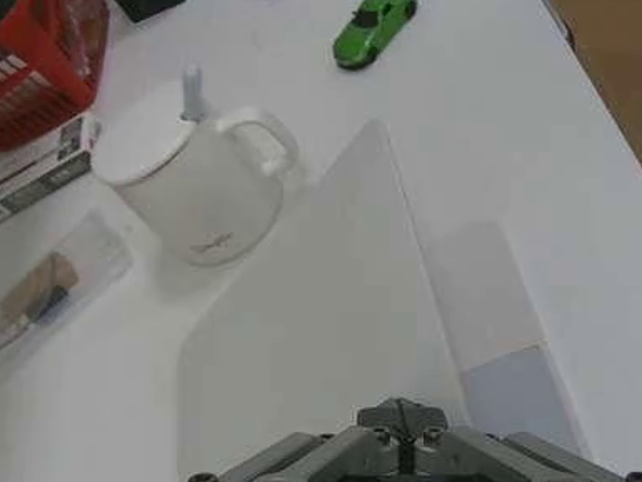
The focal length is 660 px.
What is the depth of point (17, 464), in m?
0.44
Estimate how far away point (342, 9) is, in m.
0.56
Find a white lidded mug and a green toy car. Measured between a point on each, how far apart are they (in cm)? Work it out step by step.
White lidded mug: at (197, 184), depth ≈ 39.9 cm
Green toy car: at (377, 22), depth ≈ 49.2 cm
Gap in the image plane ≈ 17.3 cm
Depth gap = 49.2 − 39.9 = 9.3 cm
Total distance = √(gap in the image plane² + depth gap²) = √(17.3² + 9.3²) = 19.6 cm
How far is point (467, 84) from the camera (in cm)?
44.5
